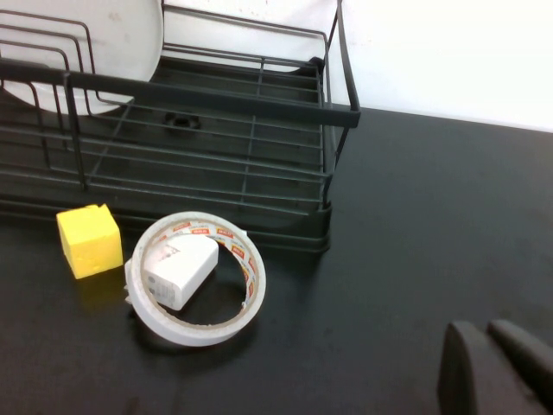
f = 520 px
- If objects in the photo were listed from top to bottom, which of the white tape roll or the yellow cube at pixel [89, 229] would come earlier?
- The yellow cube
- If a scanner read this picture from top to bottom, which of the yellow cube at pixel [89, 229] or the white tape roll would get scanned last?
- The white tape roll
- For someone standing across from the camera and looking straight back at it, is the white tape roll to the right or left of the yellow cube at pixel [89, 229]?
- Left
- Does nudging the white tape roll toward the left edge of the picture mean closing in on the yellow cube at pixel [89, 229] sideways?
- Yes
